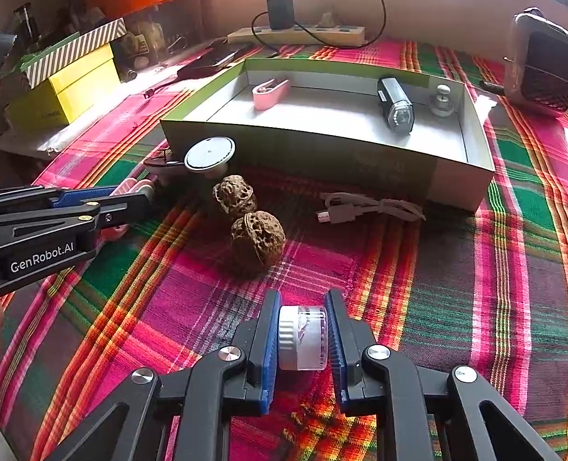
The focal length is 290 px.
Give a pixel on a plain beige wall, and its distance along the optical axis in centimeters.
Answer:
(441,2), 35.0 centimeters

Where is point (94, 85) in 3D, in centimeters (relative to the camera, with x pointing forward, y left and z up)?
(38.4, 34.6, 25.7)

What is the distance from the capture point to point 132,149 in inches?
10.02

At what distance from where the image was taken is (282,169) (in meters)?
0.20

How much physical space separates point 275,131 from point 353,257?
0.299 ft

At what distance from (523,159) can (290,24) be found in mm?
456

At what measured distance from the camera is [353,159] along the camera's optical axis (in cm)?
16.7

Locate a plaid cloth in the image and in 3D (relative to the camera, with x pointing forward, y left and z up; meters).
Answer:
(534, 286), at (0.118, -0.146, -0.034)

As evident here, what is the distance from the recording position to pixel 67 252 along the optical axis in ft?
0.32

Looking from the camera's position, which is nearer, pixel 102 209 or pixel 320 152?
pixel 102 209

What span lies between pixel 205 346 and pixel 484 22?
2.132 ft

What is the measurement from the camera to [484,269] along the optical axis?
0.13 metres

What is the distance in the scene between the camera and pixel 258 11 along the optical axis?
19.98 inches

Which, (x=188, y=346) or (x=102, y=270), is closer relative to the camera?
(x=188, y=346)

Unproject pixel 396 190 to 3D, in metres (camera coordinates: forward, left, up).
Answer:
(0.172, -0.072, 0.025)

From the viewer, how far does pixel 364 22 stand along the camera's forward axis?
45.1 cm

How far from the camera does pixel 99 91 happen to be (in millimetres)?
401

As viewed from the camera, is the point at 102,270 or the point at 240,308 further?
the point at 102,270

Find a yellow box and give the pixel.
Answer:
[68,85]

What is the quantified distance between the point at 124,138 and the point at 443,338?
0.34 meters
